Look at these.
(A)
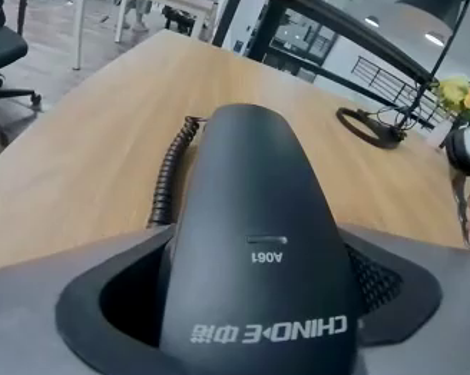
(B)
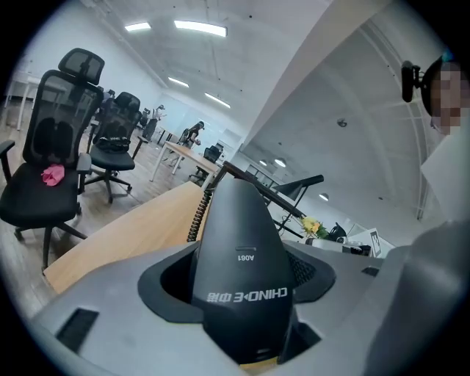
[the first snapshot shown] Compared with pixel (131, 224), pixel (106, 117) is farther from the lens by 46 millimetres.
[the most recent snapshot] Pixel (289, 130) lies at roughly 3275 millimetres from the camera.
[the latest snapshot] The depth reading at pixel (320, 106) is 1813 millimetres.
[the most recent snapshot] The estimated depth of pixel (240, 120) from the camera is 4663 millimetres.
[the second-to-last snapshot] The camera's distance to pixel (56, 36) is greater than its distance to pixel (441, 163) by 962 millimetres.
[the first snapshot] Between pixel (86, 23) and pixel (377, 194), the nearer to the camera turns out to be pixel (377, 194).
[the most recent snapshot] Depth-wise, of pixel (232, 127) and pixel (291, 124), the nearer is pixel (291, 124).
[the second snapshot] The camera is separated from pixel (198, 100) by 4193 millimetres.
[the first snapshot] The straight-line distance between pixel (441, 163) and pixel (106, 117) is 849 millimetres.
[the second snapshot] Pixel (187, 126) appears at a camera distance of 4355 millimetres.
